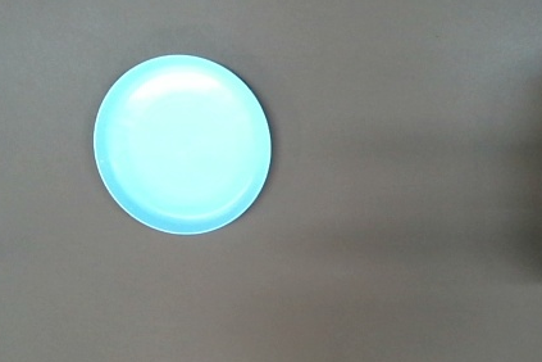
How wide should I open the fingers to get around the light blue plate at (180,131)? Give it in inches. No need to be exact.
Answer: 7 in
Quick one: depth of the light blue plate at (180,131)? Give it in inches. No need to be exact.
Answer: 21 in
